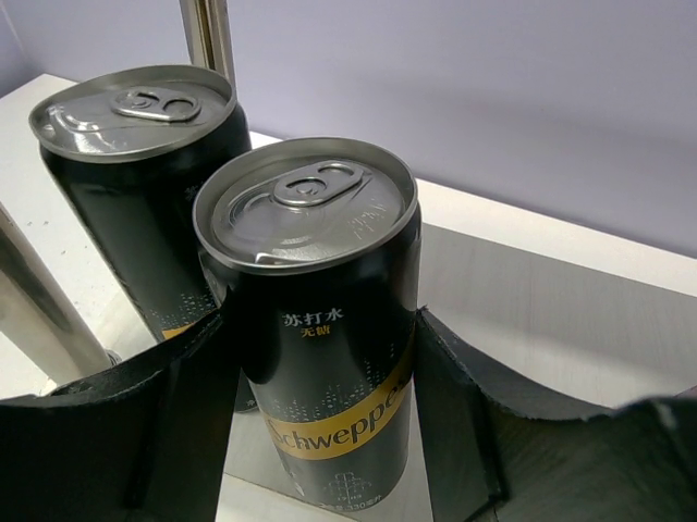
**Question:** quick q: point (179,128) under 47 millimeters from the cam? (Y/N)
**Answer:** N

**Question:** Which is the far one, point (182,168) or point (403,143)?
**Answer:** Point (403,143), it's more distant.

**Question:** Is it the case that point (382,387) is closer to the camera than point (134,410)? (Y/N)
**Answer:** N

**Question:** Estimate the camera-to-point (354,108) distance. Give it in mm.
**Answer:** 418 millimeters from the camera.

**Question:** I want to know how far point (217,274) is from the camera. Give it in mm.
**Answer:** It's about 99 millimeters away.

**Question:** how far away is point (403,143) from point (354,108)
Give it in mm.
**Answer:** Around 60 millimeters.

